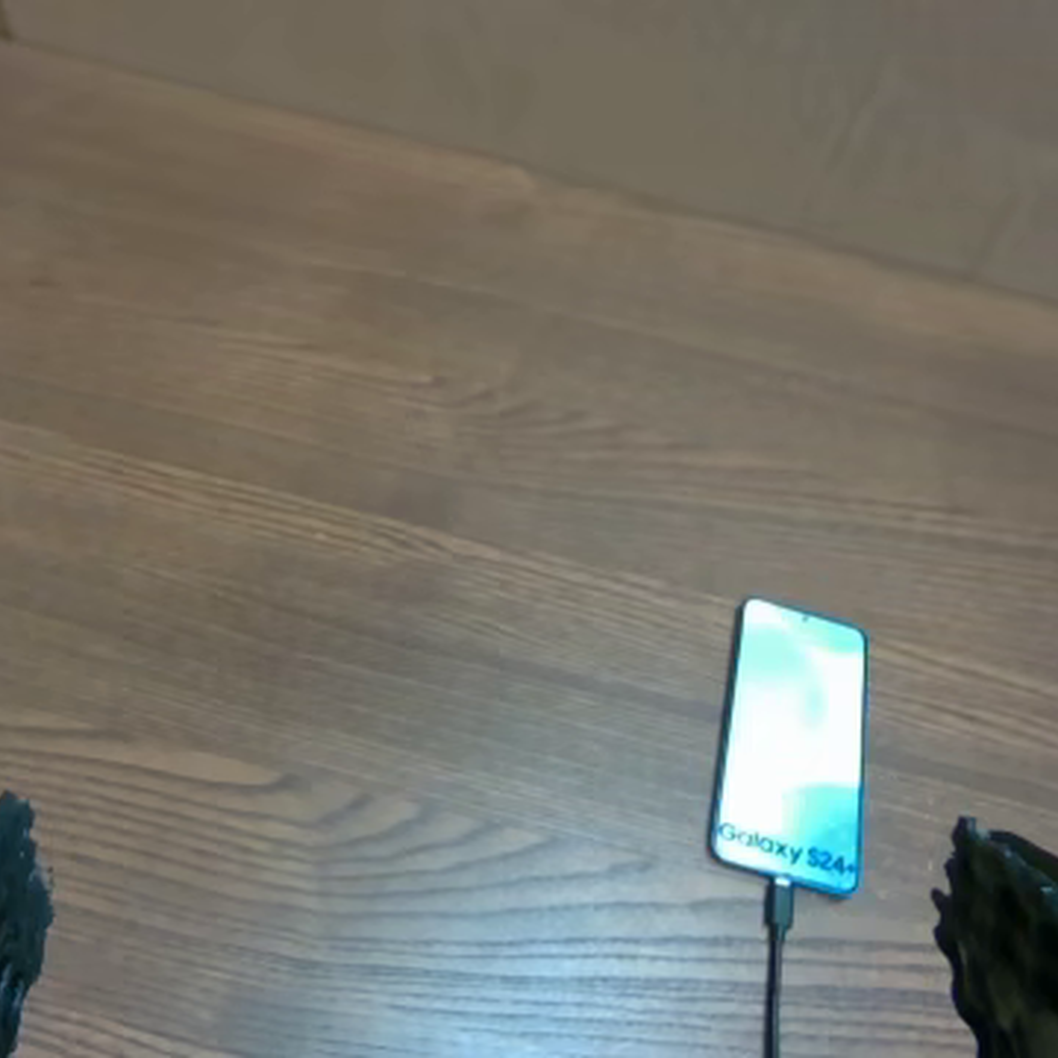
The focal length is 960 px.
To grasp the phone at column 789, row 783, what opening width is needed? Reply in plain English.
7.6 centimeters or so.
